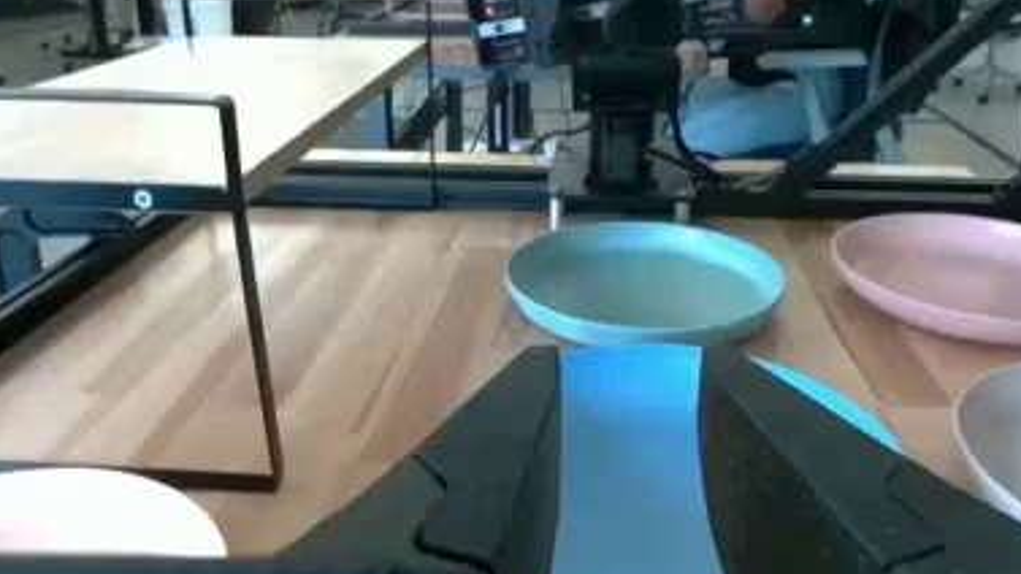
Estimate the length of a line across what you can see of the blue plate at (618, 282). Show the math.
Physical span ≈ 18.1 cm
Edges: (507, 286), (783, 280)
Span in pixels = √((783 - 507)² + (286 - 280)²) = 276 px
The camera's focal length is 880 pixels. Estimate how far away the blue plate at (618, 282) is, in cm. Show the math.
Distance from the camera = focal length × physical span / span in pixels = 880 × 18.1 / 276 = 57.7 cm
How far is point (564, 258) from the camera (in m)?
0.639
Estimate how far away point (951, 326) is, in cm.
53.5
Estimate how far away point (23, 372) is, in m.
0.495
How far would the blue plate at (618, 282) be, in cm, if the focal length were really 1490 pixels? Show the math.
Distance from the camera = focal length × physical span / span in pixels = 1490 × 18.1 / 276 = 97.7 cm
